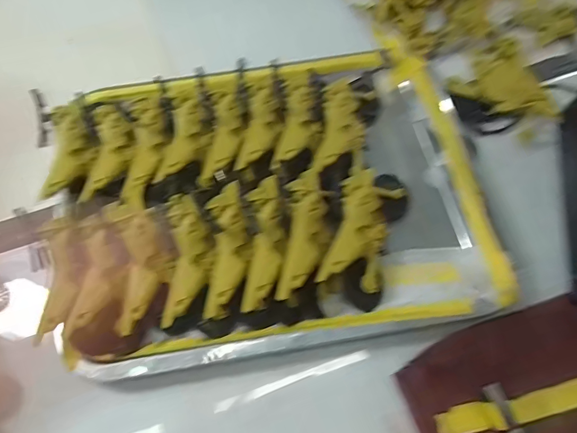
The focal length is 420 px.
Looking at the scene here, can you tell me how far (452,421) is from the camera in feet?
0.986

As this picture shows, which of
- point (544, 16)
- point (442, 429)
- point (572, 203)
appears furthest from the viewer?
point (544, 16)

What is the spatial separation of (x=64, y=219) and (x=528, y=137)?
40.7 centimetres

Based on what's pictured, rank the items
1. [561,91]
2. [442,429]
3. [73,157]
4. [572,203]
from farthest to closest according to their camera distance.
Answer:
[561,91]
[572,203]
[73,157]
[442,429]

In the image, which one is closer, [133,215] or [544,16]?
[133,215]

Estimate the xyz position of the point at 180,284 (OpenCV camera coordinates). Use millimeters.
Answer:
(-79, 49, 302)

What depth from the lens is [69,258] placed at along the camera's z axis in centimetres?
29.4

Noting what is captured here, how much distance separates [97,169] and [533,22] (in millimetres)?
470

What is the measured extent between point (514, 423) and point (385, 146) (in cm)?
24.1

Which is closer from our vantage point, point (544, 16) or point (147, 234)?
point (147, 234)

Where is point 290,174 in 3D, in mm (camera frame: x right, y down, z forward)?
(1, -37, 369)

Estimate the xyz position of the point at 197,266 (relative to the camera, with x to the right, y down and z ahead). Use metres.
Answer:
(-0.069, 0.037, 0.314)

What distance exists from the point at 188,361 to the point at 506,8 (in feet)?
1.582

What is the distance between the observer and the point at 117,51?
1.629 feet

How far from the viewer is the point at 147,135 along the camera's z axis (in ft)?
1.159

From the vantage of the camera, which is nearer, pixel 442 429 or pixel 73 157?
pixel 442 429

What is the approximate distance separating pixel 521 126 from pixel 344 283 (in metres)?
0.235

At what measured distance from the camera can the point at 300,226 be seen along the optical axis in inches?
12.40

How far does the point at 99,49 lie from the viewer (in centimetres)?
49.1

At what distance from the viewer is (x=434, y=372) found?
12.36 inches

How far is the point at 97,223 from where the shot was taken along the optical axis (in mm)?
298

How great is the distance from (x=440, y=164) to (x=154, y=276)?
26.4 cm

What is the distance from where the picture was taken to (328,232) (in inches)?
12.99
